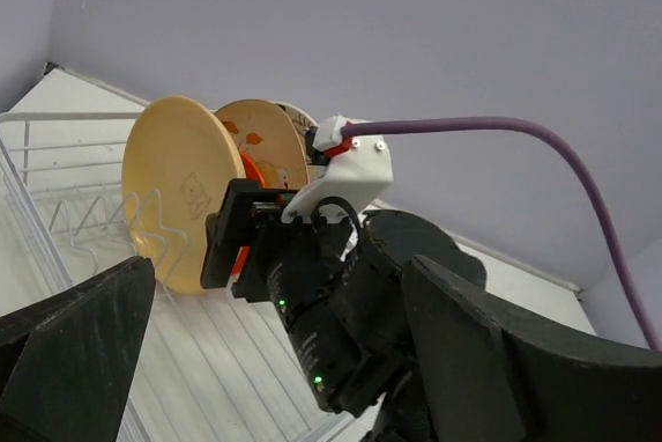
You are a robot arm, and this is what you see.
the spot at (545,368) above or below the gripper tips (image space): below
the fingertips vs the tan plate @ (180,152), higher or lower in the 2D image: lower
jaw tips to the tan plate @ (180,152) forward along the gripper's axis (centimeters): 24.7
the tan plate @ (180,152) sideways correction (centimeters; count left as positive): 10.6
